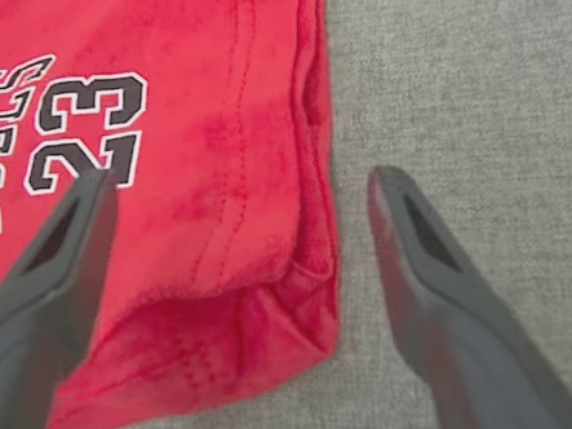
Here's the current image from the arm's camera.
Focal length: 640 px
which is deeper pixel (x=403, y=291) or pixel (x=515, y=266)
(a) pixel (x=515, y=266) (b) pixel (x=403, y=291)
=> a
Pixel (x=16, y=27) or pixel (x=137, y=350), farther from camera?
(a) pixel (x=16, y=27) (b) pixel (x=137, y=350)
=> a
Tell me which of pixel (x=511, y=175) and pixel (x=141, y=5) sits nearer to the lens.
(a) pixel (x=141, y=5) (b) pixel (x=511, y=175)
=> b
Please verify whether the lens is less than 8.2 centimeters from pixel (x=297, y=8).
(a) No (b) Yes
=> a
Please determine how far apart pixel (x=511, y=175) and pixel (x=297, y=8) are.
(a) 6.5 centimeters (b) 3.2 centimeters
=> a
